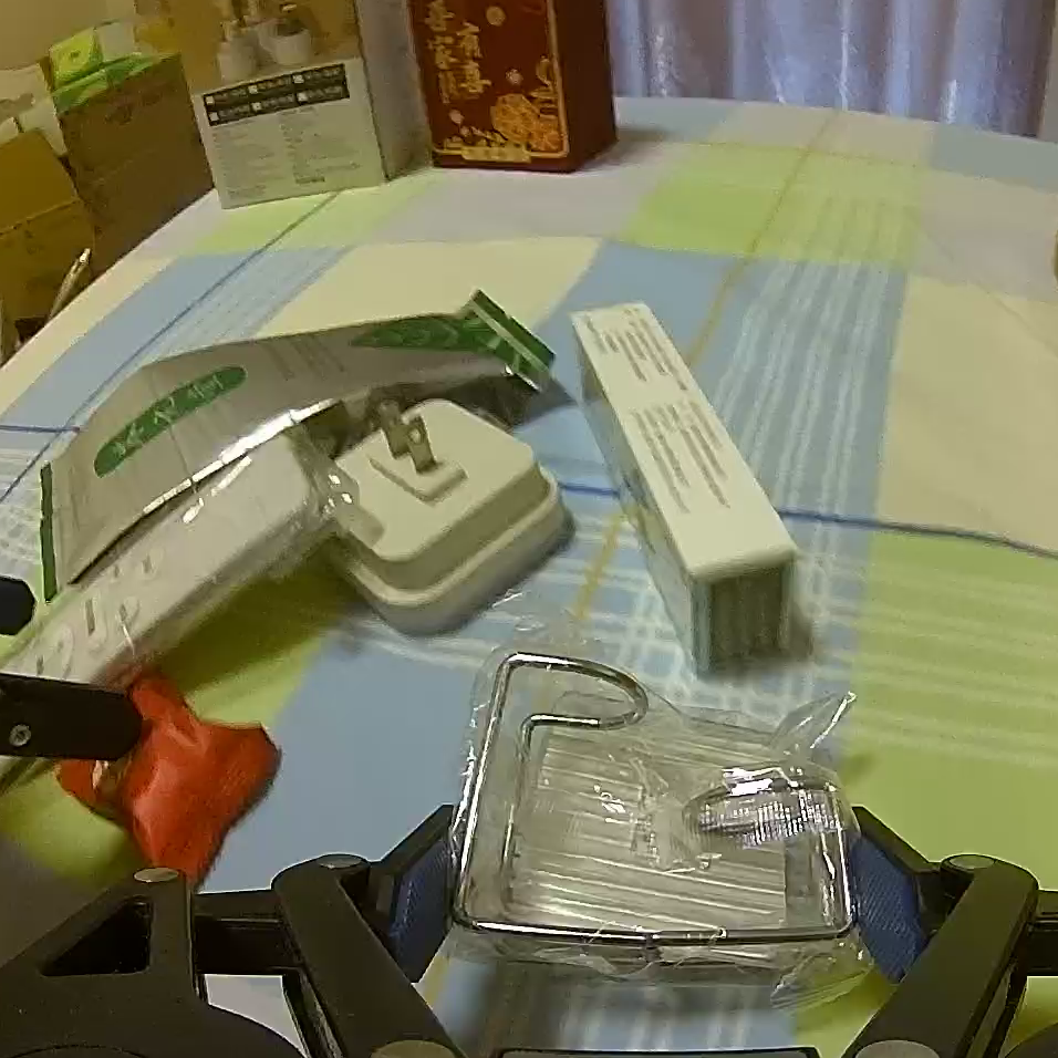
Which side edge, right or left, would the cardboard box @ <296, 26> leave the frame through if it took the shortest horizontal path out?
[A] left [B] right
[A] left
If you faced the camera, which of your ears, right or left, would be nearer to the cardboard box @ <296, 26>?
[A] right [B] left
[A] right
